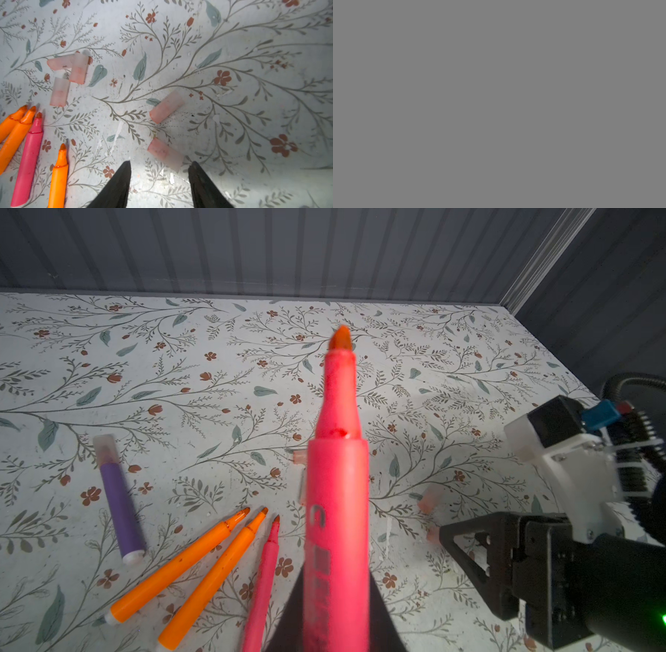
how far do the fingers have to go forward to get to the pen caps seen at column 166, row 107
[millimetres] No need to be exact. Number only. 47
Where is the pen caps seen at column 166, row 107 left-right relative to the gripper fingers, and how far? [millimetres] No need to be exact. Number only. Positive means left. -8
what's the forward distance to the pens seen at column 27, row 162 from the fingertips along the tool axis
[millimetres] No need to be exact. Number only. 46
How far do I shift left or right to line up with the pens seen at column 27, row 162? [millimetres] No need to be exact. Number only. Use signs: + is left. +178
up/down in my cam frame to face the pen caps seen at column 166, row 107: up
